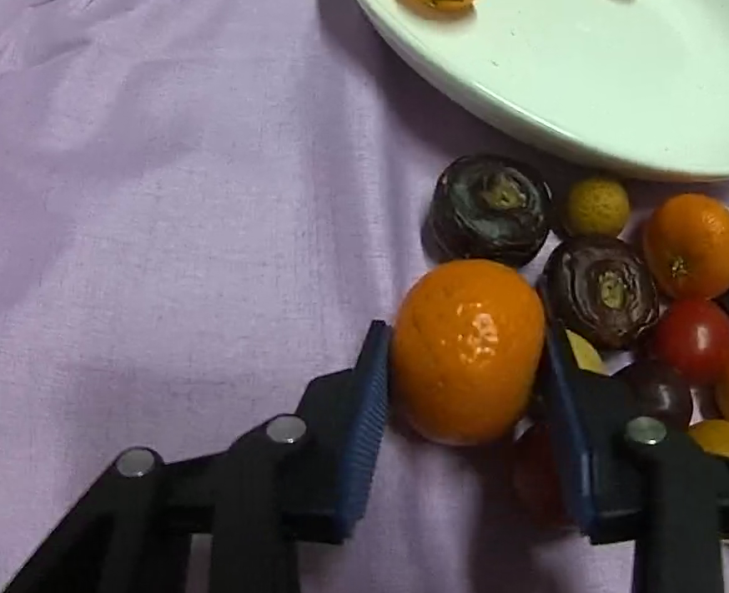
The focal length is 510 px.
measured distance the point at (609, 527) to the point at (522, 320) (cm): 5.4
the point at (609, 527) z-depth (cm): 6.3
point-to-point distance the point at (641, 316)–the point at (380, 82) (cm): 12.7
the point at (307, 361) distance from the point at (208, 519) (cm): 7.1
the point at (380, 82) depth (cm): 18.5
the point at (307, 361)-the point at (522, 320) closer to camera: point at (522, 320)
